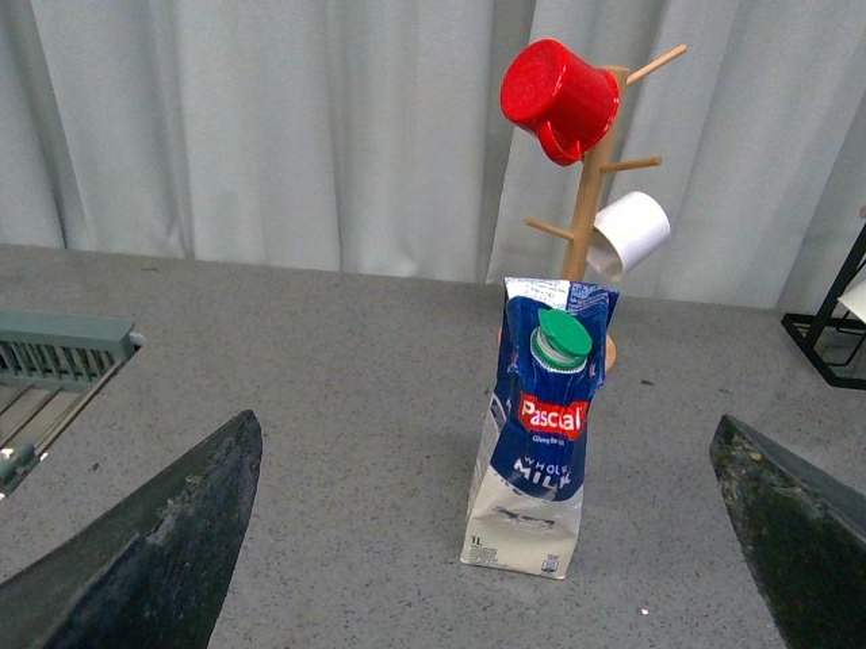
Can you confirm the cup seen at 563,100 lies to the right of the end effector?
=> yes
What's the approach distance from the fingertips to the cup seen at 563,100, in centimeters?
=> about 35.3 cm
